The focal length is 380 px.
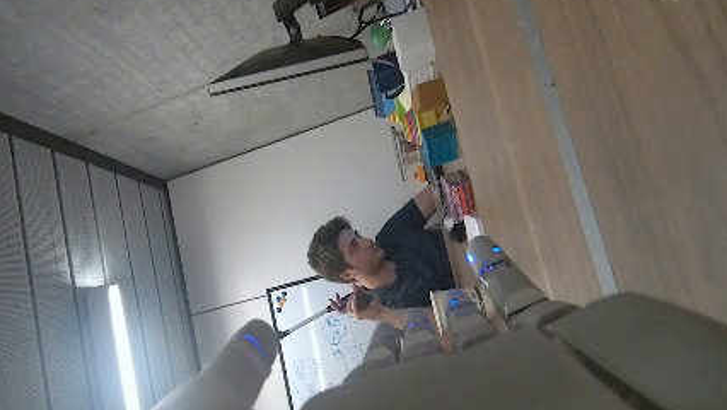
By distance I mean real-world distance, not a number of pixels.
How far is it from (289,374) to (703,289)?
2.026m

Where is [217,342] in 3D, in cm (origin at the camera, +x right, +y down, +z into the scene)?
(-94.4, 81.2, 225.5)

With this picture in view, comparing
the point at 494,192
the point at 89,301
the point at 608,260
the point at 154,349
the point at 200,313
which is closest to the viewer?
the point at 608,260

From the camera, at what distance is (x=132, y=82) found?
5.139ft

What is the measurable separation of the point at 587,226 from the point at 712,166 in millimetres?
98

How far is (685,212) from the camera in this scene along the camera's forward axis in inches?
6.81

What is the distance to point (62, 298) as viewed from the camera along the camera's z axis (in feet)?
4.806

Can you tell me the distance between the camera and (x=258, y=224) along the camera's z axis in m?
2.390

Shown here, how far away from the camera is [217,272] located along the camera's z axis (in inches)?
92.65

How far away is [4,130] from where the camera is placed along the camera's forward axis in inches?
57.25

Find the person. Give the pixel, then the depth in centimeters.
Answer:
[389, 267], 135.9 centimeters

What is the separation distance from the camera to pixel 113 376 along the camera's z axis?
1.506 m

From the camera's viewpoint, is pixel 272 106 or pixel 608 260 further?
pixel 272 106

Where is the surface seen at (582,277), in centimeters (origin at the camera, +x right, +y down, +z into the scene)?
(14.5, 4.7, 27.3)

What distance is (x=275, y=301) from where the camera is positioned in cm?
203.5

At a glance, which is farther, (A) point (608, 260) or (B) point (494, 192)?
(B) point (494, 192)

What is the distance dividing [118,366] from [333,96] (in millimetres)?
1688

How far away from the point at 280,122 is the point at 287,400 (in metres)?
1.540
